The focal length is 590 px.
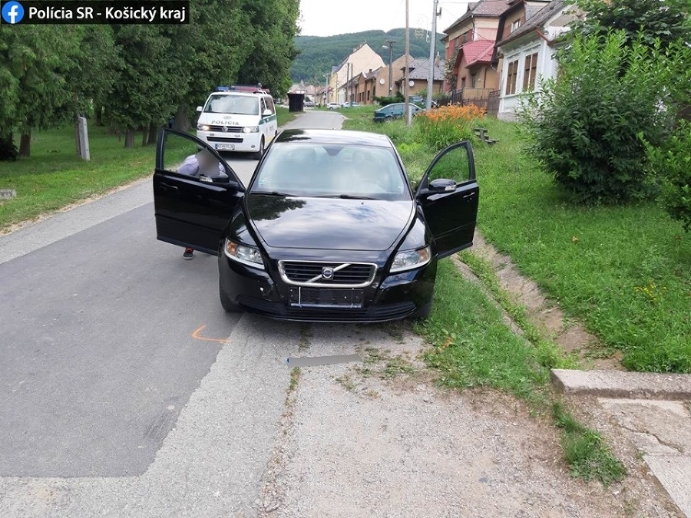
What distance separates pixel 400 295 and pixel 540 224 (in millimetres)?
4171

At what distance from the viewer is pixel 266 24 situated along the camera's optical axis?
3691 cm

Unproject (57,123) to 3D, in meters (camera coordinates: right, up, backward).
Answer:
(-7.96, 3.76, -16.33)

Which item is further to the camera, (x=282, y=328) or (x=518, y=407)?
(x=282, y=328)

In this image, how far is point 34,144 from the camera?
27.2 meters

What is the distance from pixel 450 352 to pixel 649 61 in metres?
6.08

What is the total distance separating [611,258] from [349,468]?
4453 mm

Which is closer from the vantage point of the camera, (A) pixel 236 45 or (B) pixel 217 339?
(B) pixel 217 339

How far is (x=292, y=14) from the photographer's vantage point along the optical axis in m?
47.8

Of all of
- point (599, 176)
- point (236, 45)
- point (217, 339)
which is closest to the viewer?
point (217, 339)

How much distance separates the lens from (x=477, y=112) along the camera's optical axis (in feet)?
70.6

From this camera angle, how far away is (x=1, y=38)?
1143 cm

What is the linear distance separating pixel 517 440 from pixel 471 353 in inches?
41.3

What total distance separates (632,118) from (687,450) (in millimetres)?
5748

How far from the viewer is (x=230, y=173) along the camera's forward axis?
237 inches

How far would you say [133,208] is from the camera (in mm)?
10547

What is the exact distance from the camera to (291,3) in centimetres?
4697

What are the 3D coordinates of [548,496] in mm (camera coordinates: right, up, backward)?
(1045, -1221, -3037)

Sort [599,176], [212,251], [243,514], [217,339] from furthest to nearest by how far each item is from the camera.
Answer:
[599,176] → [212,251] → [217,339] → [243,514]

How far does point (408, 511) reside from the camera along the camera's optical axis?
288cm

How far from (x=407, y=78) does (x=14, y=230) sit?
76.8 ft

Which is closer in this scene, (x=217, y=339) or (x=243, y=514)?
(x=243, y=514)

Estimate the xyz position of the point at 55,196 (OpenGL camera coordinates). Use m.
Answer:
(-5.59, 1.22, -11.39)
